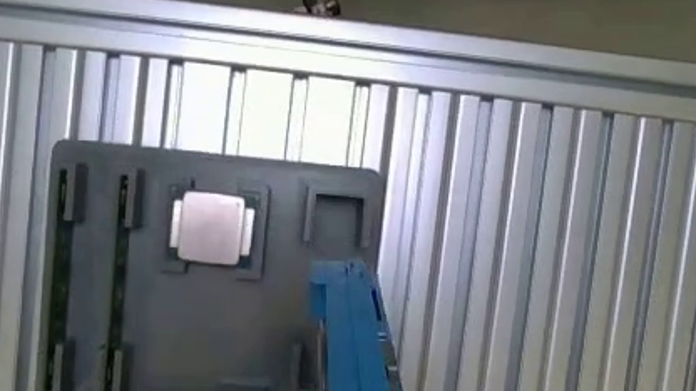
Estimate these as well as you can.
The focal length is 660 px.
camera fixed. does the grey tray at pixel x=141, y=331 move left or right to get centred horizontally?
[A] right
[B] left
A
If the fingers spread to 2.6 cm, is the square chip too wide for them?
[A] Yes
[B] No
A
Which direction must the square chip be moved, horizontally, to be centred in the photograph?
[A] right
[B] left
A
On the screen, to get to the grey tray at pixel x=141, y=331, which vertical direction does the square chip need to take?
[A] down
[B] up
A
